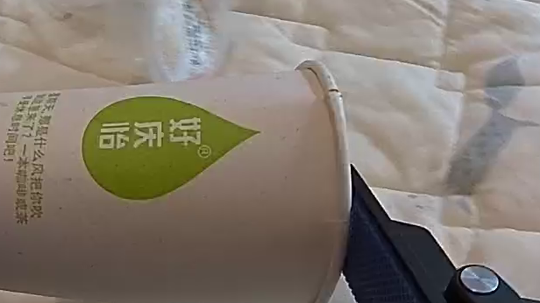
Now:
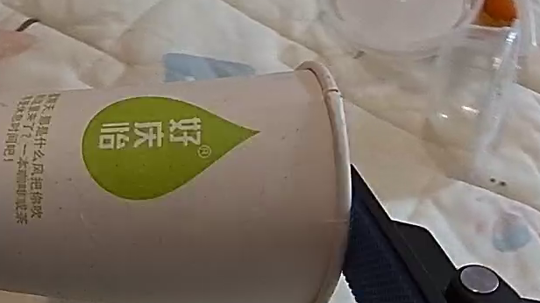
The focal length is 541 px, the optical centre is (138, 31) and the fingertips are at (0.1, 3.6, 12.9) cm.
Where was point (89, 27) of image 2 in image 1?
out of view
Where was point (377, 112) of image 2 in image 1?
[82, 67]
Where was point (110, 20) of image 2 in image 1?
out of view
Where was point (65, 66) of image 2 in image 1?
out of view
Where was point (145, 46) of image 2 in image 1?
out of view
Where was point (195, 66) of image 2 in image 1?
out of view
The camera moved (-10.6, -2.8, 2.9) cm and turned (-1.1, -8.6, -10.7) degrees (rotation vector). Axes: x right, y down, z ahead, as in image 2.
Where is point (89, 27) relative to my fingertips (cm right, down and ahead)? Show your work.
Match in image 1: out of view, so can't triangulate
Estimated depth ≈ 26.7 cm
Right of the camera = (x − centre x) × depth ÷ focal length = (89 − 138) × 26.7 ÷ 541 = -2.4 cm
Down from the camera = (y − centre y) × depth ÷ focal length = (27 − 31) × 26.7 ÷ 541 = -0.2 cm
From the fingertips = (right, down, depth) − fingertips = (-2.4, -0.2, 26.7) − (0.1, 3.6, 12.9) = (-2.5, -3.8, 13.8) cm
Between the fingers? no
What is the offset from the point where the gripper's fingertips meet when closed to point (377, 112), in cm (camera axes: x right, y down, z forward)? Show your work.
Match in image 1: (82, 67)
Lens distortion: too large to triangulate
Estimated depth ≈ 23.6 cm
Right of the camera ≈ 11.3 cm
Down from the camera ≈ 3.8 cm
From the fingertips = (right, down, depth) − fingertips = (11.3, 3.8, 23.6) − (0.1, 3.6, 12.9) = (11.2, 0.2, 10.7) cm
Between the fingers? no
